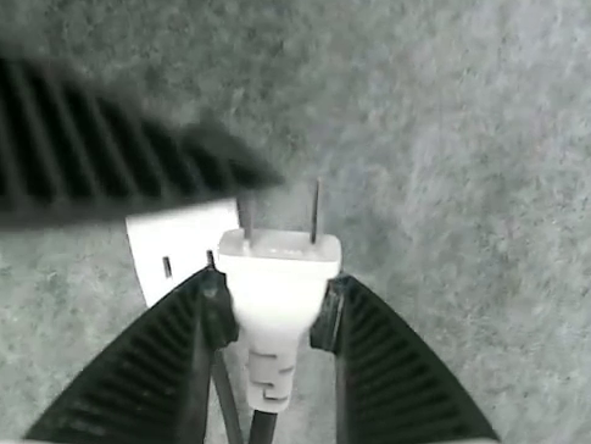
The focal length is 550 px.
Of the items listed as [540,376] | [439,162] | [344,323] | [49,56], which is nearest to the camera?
[344,323]

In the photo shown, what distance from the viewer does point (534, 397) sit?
0.745ft

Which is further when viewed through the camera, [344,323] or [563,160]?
[563,160]

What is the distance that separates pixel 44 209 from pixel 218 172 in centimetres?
3.7

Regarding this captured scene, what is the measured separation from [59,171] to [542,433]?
0.742ft

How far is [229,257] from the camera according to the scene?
12.1 centimetres

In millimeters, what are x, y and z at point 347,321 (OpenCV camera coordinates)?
(11, 20, 113)

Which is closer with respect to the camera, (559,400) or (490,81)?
(490,81)

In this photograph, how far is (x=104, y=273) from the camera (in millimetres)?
180

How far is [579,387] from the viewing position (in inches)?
9.02

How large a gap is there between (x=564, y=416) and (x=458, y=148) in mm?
127

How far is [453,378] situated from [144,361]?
0.05 metres

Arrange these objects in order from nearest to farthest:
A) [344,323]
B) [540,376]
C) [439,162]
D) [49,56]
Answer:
[344,323], [49,56], [439,162], [540,376]

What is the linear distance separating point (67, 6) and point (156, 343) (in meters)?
0.10

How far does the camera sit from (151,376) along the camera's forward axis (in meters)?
0.10

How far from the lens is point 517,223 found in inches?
7.84

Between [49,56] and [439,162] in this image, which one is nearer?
[49,56]

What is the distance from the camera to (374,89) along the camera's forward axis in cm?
17.4

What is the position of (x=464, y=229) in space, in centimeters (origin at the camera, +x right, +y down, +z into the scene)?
(6.0, 0.3, 19.7)

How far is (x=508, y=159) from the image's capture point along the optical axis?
0.19m

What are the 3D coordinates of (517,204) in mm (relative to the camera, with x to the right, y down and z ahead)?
(78, -6, 196)

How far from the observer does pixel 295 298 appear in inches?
4.85
